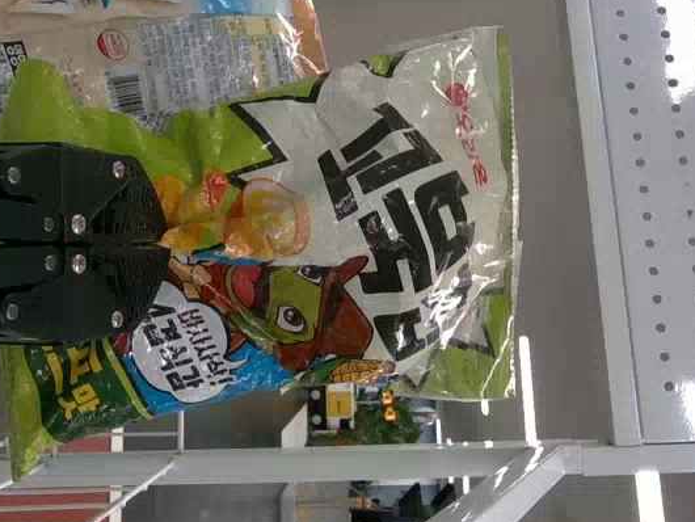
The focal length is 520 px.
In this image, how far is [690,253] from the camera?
29.7 cm

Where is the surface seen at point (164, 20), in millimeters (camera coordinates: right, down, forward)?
(-92, -121, 252)

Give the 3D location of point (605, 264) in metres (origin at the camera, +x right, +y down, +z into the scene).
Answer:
(0.148, 0.002, 0.297)

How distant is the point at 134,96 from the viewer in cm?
26.1

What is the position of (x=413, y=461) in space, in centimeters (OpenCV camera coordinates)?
(3.6, 11.0, 28.8)

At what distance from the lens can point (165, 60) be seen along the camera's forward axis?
0.258 meters

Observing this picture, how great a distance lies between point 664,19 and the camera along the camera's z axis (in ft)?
1.025

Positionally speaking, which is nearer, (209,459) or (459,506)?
(459,506)

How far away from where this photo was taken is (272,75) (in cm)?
27.3

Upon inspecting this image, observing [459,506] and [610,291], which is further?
[610,291]

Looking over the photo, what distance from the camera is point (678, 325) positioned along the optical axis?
293 mm

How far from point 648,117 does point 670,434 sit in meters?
0.183

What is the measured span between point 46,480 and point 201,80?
23.9 cm

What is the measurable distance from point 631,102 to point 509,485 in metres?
0.233

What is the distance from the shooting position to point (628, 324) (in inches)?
11.58

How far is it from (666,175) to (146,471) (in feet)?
1.122

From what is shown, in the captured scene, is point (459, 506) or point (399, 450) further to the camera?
point (399, 450)

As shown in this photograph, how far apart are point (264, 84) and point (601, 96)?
201mm

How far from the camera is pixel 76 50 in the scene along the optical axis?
0.250 meters

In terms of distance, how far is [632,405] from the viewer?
0.288m

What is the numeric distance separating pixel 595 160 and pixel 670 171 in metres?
0.044
